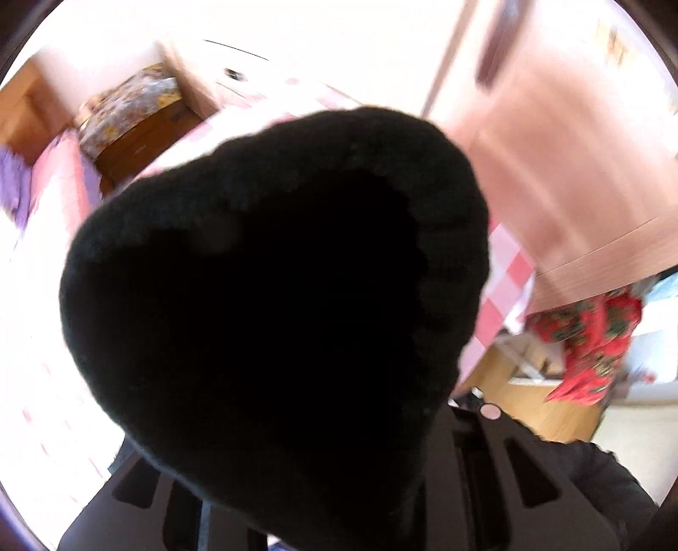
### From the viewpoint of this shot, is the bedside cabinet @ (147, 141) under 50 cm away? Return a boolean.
false

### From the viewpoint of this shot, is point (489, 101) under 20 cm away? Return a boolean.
false

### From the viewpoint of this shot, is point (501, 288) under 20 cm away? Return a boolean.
false

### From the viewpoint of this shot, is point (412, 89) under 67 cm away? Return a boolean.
true

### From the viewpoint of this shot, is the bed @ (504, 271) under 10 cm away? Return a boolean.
false

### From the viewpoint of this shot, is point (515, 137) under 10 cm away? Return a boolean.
false

